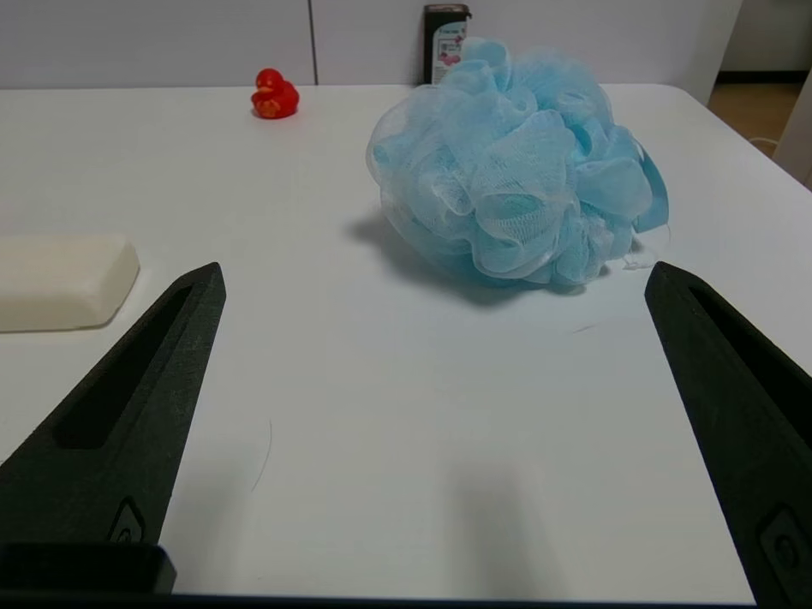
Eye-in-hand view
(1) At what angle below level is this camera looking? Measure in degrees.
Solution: 39
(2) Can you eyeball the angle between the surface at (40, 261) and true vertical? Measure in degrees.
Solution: 89
